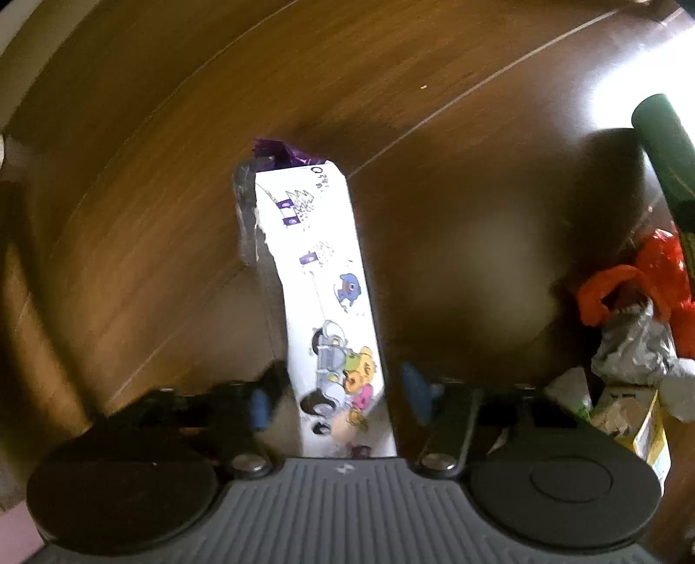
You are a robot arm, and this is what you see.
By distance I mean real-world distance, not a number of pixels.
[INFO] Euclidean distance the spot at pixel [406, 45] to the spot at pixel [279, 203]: 14.9 cm
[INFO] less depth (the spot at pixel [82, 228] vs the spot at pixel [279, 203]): the spot at pixel [279, 203]
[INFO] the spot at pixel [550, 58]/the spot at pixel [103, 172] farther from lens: the spot at pixel [103, 172]
